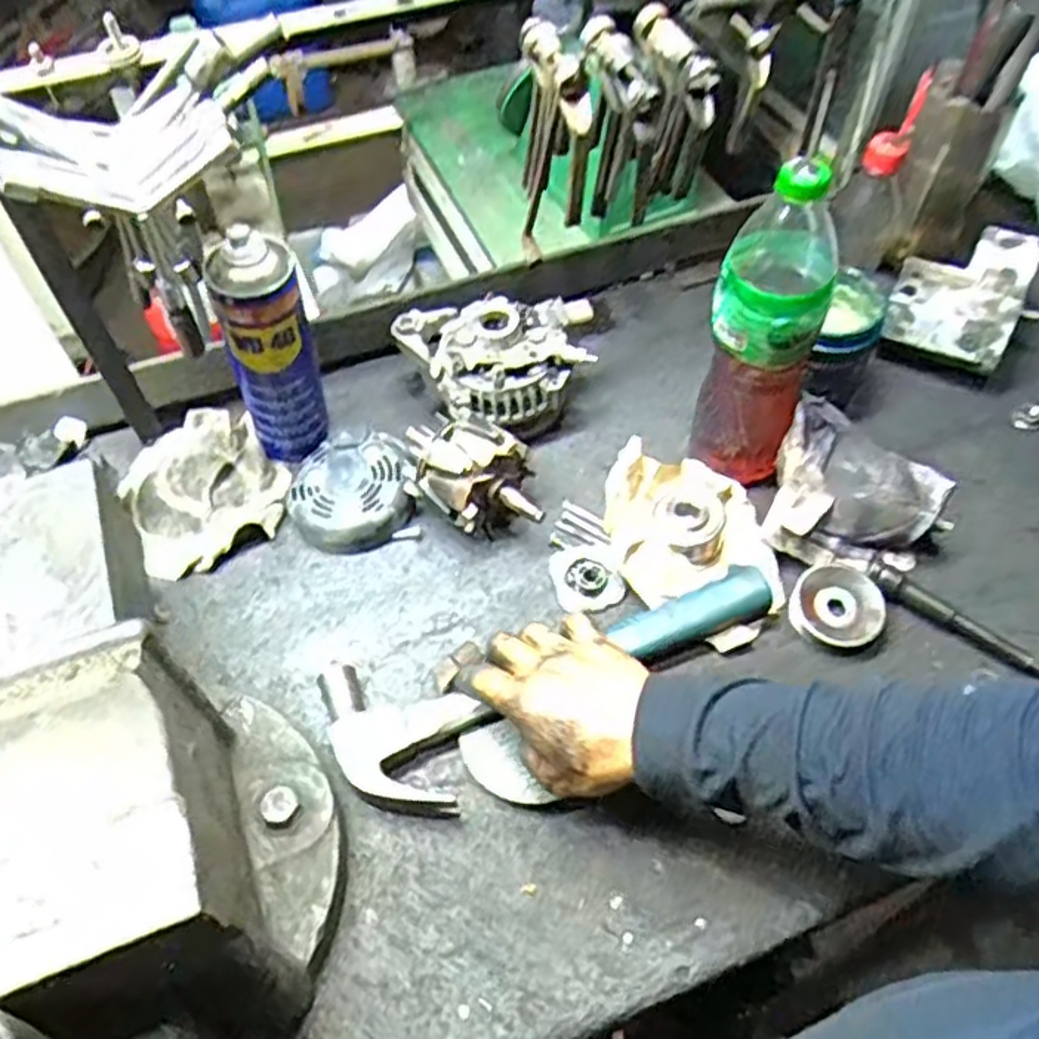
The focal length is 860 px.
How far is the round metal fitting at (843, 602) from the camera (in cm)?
67.6
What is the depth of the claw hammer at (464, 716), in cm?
61.8
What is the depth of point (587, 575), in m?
0.676
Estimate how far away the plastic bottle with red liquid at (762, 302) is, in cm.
63.7
